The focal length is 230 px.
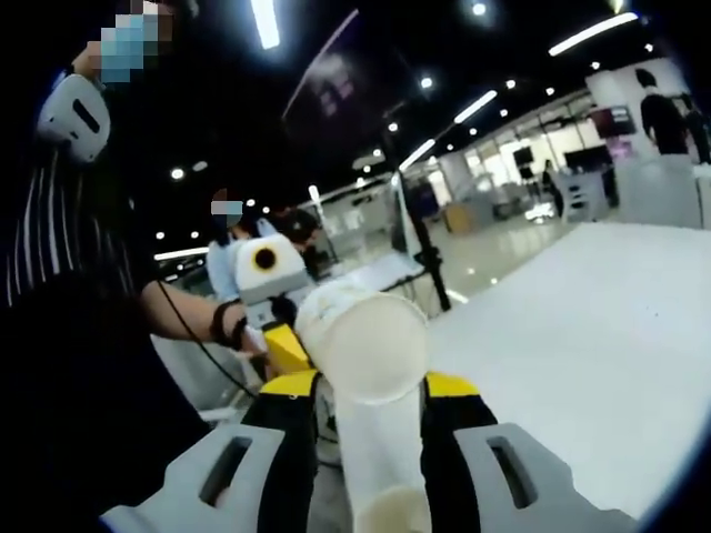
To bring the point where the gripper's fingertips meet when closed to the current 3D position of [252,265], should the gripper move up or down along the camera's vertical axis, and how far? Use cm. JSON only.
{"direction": "up", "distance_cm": 6.0}

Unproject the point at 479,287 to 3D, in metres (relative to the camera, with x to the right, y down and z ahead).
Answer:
(1.290, 0.195, 2.506)

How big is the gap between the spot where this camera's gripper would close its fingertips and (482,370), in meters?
0.326

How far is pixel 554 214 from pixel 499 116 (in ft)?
8.078

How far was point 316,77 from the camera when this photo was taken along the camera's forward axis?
0.529 m

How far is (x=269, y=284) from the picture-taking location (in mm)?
231

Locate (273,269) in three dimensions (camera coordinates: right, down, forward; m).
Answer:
(-0.097, -0.001, 0.232)

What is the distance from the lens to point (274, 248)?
0.757 feet

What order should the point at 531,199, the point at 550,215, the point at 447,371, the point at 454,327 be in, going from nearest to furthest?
the point at 447,371
the point at 454,327
the point at 550,215
the point at 531,199

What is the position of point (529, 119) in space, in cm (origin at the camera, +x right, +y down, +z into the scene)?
(345.1, -321.9, 335.3)

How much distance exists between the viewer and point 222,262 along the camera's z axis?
3.503 ft

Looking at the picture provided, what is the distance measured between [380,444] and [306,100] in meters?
0.927

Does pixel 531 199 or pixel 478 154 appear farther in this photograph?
pixel 478 154

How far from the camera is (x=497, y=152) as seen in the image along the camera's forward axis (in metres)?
4.074

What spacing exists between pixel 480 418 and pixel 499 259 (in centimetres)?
346.4

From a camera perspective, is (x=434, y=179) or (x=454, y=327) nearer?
(x=454, y=327)

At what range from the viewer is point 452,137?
4.497 m

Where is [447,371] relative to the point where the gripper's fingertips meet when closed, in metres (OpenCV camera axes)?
(0.140, 0.137, 0.274)

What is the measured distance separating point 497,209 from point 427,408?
208.39 inches

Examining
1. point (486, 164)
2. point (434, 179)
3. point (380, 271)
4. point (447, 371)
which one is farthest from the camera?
point (434, 179)

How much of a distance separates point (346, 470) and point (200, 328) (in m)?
0.329

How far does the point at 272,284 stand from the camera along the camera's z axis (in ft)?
0.764

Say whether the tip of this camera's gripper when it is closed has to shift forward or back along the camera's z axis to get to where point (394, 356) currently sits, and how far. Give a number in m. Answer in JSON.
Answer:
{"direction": "back", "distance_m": 0.023}

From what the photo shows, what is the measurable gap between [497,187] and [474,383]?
5.092 metres

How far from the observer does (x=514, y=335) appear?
39.9 centimetres

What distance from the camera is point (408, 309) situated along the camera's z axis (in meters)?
0.105
